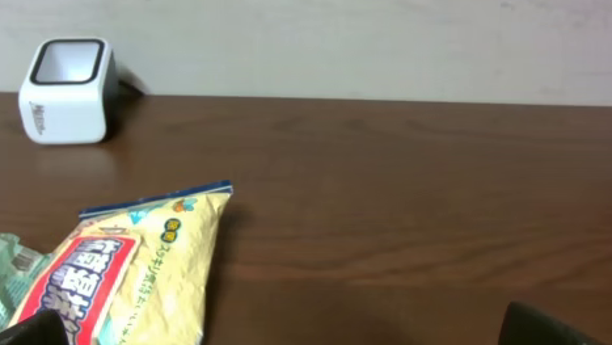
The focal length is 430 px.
> quick check: point x=469, y=209 or point x=490, y=142 closer to cam? Reply in plain English.
The nearer one is point x=469, y=209.
> Depth estimate for point x=177, y=133, please. (Unit: centimetres) Reply in plain English.
Close to 48.9 cm.
> Where along the depth axis is point x=389, y=297, counting from the camera (centimetres)? Reply in plain English.
29.8 cm from the camera.
> what depth is point x=245, y=181 at
(Unit: centimetres) Reply in plain English.
41.1 cm.
